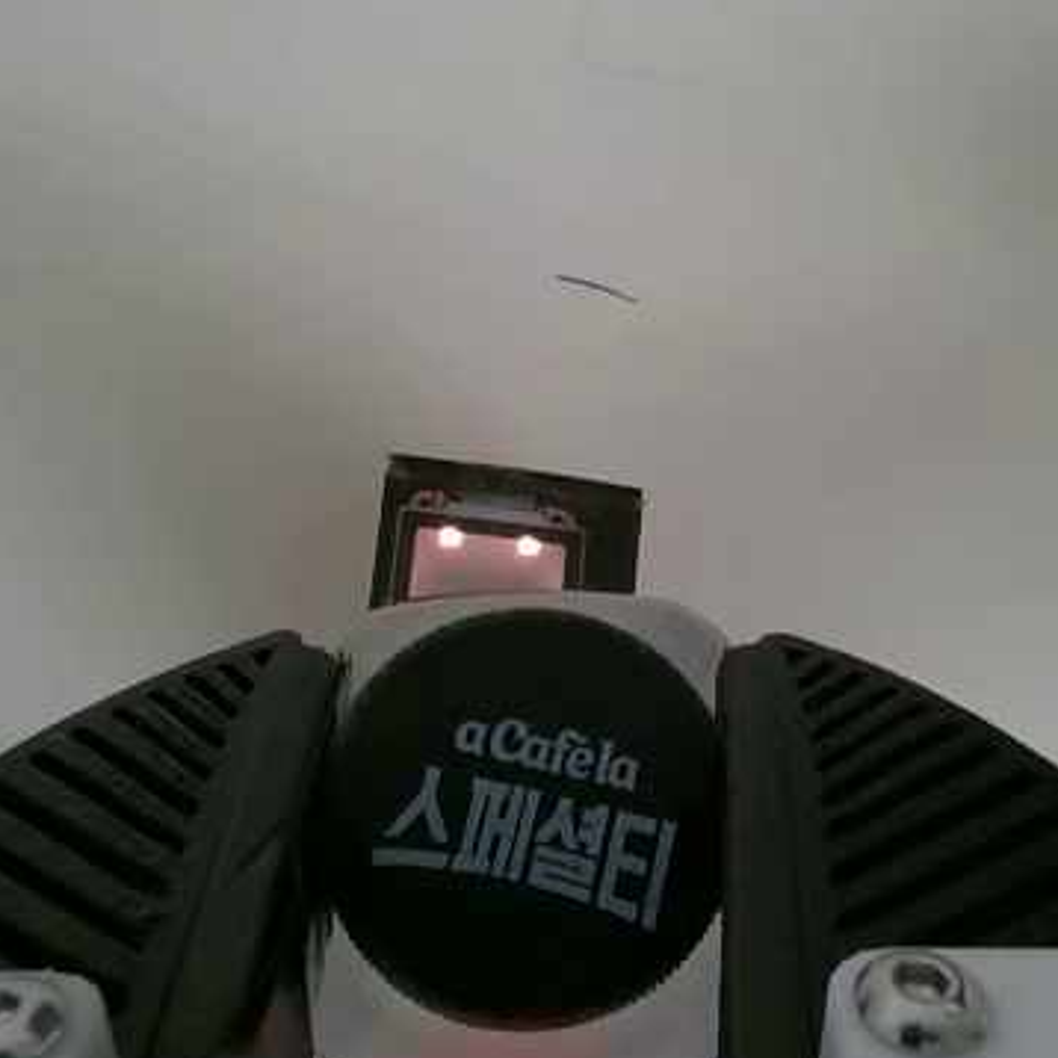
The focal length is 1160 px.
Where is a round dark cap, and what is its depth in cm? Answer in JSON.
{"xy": [521, 855], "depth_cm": 10.3}
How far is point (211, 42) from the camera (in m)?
0.32
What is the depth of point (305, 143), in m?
0.32
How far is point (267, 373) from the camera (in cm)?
30.9
